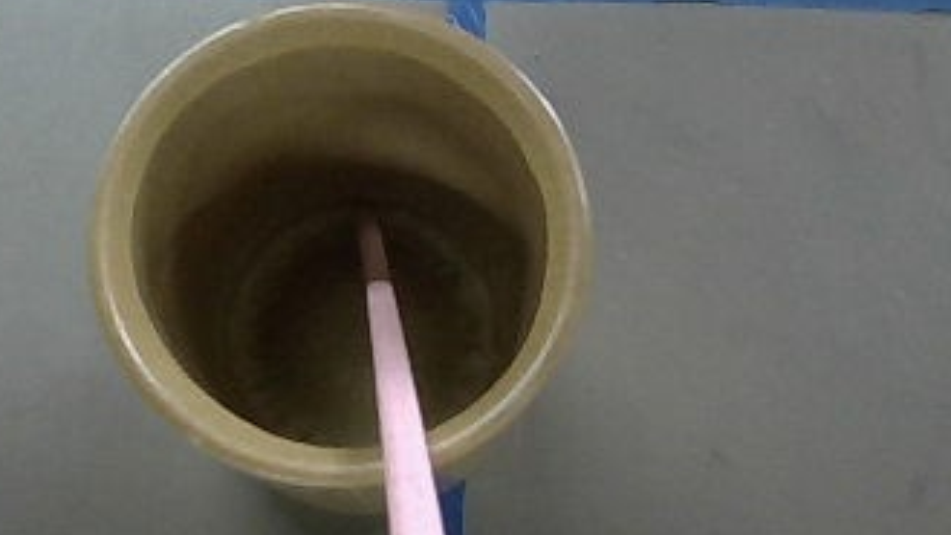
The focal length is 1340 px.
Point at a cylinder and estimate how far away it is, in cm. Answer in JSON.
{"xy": [310, 120], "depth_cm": 25.6}
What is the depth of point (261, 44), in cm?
22.5
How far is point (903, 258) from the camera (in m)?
0.34
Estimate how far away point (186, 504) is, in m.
0.33
